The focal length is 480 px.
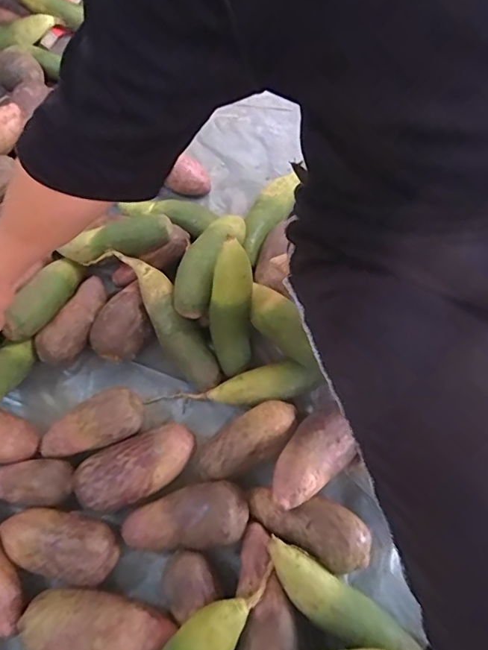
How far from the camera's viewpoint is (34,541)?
21.50 inches

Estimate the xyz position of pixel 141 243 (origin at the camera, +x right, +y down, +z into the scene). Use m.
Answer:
(-0.149, -0.118, 0.690)

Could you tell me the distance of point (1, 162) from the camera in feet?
2.533

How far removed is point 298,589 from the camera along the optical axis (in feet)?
1.687

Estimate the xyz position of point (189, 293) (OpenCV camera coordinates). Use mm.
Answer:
(-71, -42, 633)

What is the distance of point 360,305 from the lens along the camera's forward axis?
1.203ft

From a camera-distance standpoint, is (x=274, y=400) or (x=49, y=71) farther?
(x=49, y=71)

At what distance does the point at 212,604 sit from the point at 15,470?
0.290 meters

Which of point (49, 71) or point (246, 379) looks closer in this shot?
point (246, 379)

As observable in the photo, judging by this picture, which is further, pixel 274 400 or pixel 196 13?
pixel 274 400

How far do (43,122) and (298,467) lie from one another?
0.429 m

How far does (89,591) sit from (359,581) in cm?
30.9

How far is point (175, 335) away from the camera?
0.653 metres

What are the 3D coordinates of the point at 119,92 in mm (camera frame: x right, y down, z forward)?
(-68, -127, 257)

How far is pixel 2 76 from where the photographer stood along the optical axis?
0.919m

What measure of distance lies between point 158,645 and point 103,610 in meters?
0.068

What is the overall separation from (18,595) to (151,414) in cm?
25.0

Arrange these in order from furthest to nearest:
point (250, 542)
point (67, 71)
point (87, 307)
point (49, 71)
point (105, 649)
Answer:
point (49, 71) → point (87, 307) → point (250, 542) → point (105, 649) → point (67, 71)

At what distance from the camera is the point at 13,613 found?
532 millimetres

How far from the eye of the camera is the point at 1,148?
78.7 cm

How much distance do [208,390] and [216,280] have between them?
0.154 metres

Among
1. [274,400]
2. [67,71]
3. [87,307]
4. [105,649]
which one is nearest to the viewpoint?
[67,71]

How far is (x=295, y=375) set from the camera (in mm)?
645
